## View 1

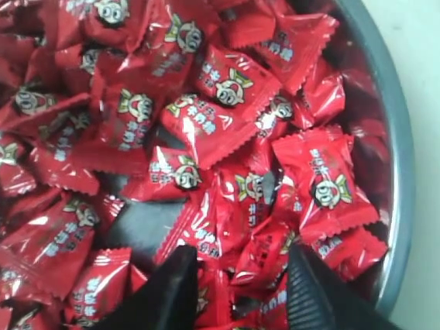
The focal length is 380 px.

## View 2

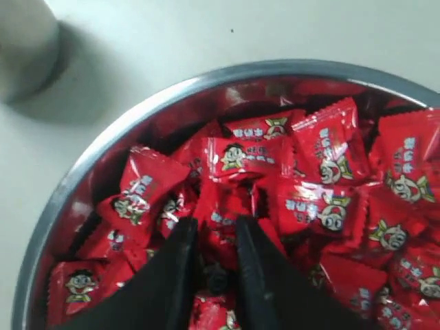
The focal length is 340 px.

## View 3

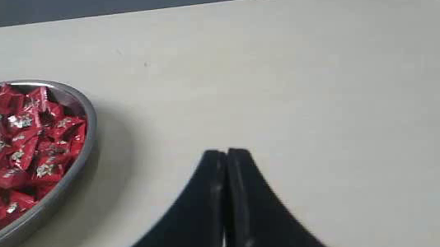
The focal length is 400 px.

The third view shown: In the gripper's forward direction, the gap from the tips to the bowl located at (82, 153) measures eight inches.
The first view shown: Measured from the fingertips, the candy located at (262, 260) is one inch away.
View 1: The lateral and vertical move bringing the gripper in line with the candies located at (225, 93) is zero inches left and two inches up.
